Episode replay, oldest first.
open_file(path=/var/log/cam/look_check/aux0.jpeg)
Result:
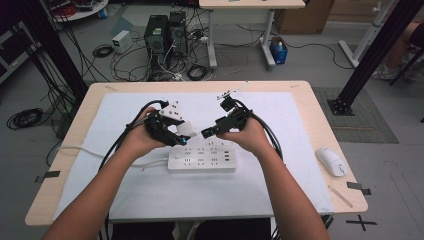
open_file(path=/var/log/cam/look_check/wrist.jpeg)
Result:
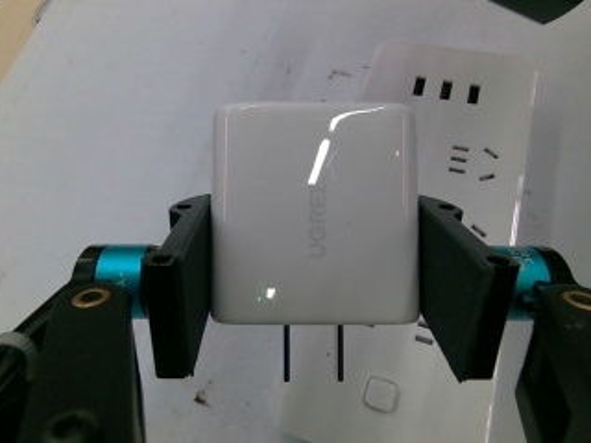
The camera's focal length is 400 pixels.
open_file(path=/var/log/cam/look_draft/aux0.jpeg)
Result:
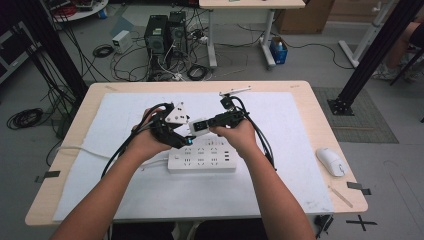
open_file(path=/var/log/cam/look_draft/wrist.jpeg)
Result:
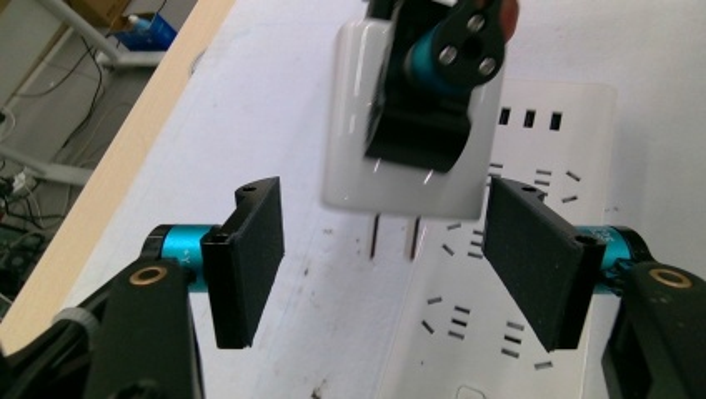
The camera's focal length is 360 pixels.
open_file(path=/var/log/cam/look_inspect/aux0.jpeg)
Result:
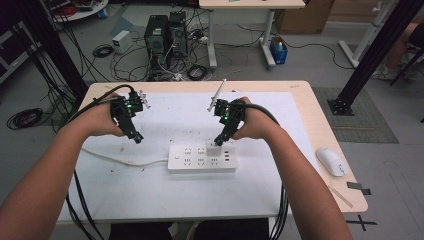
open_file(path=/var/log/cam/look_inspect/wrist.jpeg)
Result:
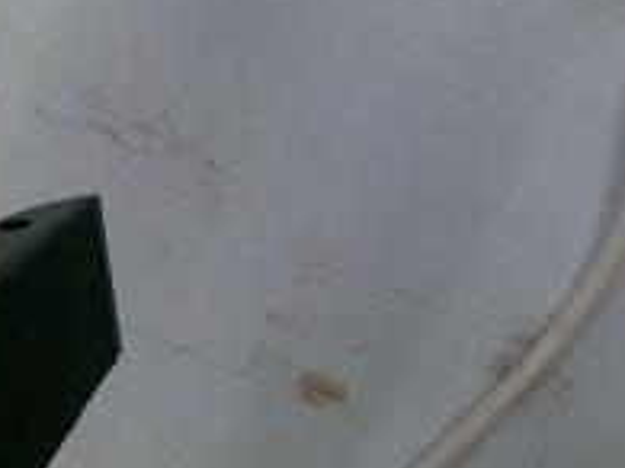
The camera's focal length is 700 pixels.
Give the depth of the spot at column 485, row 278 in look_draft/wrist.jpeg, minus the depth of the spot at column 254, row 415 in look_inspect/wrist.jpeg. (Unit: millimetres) -43
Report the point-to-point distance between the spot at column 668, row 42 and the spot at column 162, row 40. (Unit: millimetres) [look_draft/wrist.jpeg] 2091
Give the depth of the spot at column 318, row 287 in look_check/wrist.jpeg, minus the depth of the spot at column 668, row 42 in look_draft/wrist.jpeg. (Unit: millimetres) -163
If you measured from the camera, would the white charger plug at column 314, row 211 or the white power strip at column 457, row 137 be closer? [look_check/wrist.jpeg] white charger plug
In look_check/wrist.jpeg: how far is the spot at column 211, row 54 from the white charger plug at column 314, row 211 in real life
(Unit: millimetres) 256
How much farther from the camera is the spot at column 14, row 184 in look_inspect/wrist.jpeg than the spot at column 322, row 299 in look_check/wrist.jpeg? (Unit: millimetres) 145
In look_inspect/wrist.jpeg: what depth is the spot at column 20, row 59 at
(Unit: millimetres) 217
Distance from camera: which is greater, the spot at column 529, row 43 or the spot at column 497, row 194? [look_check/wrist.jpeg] spot at column 529, row 43
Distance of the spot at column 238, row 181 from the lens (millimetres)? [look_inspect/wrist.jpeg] 214
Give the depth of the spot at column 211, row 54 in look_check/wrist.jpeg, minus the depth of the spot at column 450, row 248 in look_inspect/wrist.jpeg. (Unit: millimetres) 87
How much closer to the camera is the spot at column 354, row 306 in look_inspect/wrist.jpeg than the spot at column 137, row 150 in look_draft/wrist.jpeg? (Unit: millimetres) 165
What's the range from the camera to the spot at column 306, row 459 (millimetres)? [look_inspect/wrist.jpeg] 228
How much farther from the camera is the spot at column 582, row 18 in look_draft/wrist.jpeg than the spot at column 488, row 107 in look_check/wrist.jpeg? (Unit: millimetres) 60
